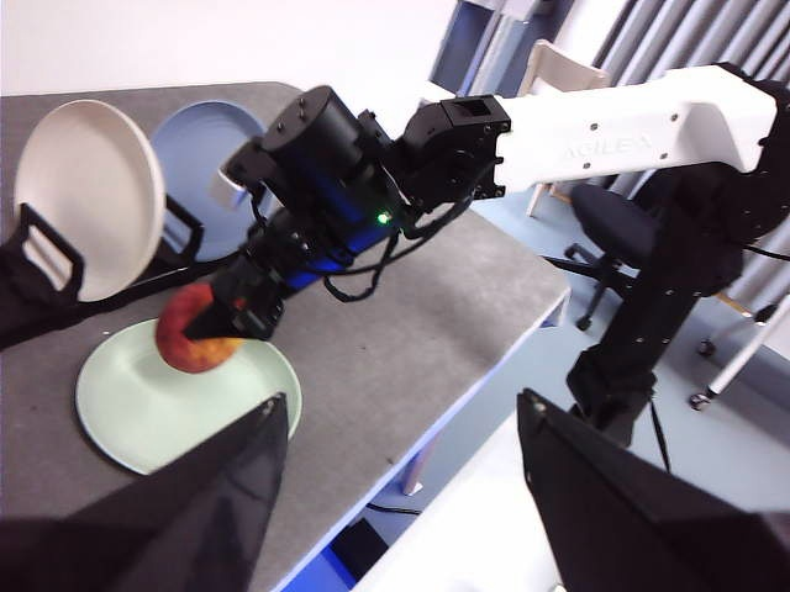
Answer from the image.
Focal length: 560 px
Projected onto the approach axis, the distance from the fingertips to the apple comes to 33.0 cm.
The TCP must translate sideways to align with the apple, by 18.8 cm left.
